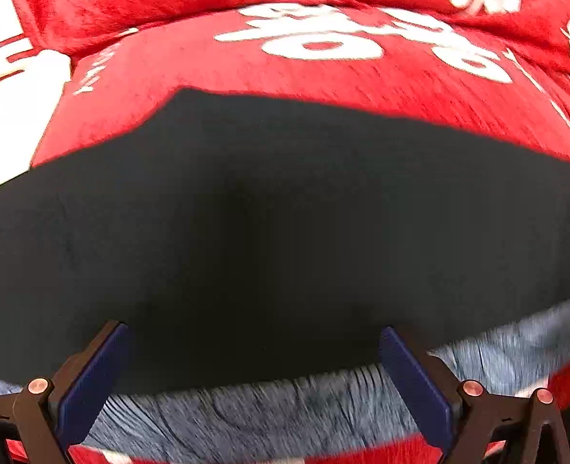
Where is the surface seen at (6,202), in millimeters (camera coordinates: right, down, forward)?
(-218, -26, 157)

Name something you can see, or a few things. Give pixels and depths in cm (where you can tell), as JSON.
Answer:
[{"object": "blue-grey band", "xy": [251, 414]}, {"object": "red sofa seat", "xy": [299, 86], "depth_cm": 22.0}]

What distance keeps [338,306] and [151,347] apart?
0.296 ft

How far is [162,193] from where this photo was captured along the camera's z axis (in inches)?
6.05

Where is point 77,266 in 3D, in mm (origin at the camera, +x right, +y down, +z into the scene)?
(-117, 20, 138)

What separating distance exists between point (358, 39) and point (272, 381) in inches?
12.66

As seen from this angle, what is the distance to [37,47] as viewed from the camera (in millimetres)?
270

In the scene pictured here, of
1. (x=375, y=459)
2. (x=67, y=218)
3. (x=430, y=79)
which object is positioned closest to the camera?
(x=375, y=459)

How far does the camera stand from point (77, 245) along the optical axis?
0.14 meters

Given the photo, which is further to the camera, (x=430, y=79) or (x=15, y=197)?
(x=430, y=79)

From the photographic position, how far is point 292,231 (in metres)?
0.15

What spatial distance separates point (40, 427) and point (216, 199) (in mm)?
130

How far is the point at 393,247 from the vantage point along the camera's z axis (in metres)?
0.14

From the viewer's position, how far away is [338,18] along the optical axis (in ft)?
0.98

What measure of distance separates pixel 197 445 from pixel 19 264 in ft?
0.52

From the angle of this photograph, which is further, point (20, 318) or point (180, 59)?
point (180, 59)

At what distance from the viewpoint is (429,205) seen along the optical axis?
15.5 cm

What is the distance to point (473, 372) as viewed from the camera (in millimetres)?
124
